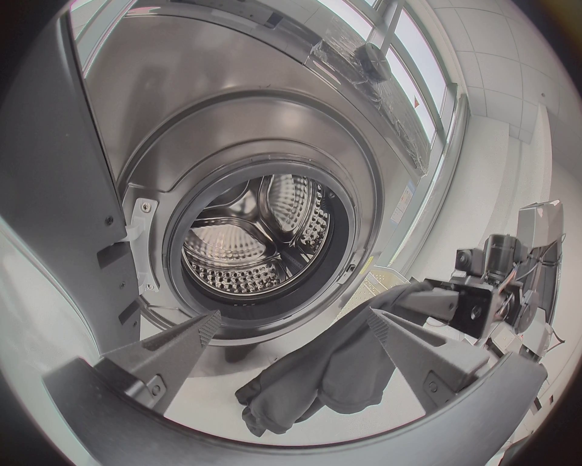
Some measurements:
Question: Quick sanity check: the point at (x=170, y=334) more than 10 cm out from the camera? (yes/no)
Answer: No

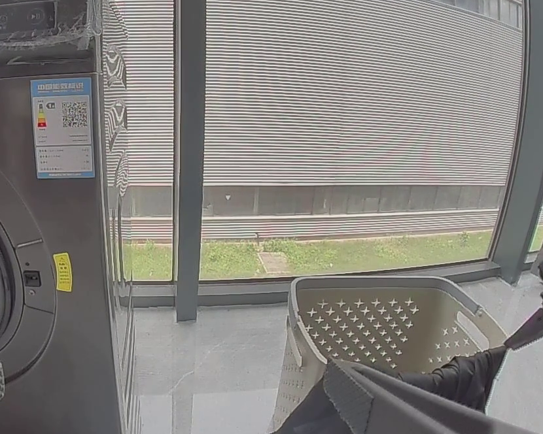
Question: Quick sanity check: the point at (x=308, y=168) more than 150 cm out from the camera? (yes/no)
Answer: No

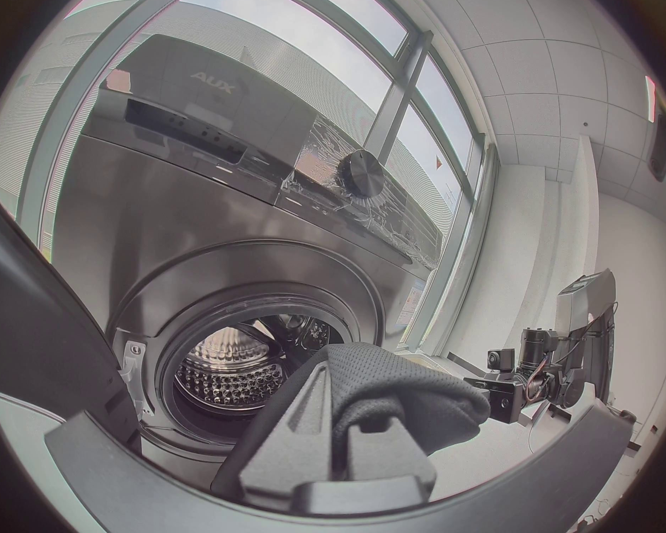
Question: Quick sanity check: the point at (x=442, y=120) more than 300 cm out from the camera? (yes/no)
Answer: No

